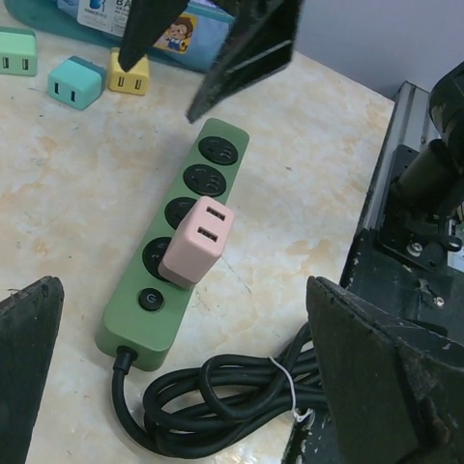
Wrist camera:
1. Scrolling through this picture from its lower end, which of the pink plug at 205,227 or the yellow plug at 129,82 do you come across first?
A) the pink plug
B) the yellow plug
A
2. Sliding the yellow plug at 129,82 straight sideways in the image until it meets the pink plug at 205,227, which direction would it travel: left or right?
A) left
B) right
B
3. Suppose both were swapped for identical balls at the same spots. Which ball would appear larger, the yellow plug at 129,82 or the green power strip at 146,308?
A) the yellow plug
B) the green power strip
B
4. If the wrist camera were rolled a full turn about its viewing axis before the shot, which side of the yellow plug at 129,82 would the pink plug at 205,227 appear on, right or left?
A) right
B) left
A
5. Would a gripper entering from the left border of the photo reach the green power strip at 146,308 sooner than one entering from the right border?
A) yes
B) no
A
